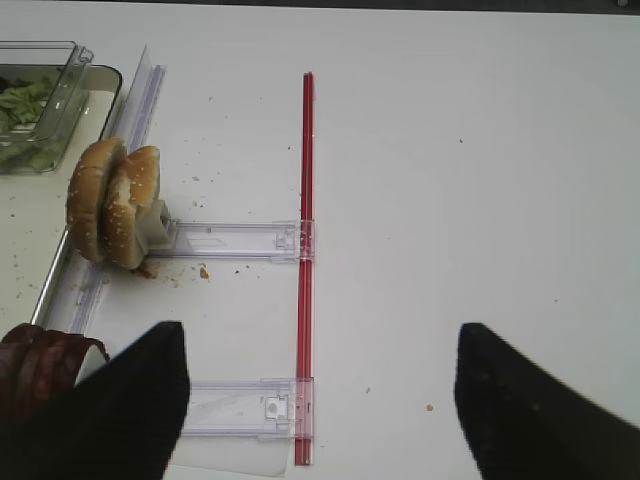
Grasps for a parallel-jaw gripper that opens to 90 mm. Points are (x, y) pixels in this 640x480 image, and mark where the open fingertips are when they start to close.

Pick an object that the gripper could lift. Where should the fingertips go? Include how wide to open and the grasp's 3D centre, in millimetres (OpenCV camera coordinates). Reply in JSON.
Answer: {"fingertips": [[61, 186], [188, 194]], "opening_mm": 89, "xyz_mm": [-139, -24, 346]}

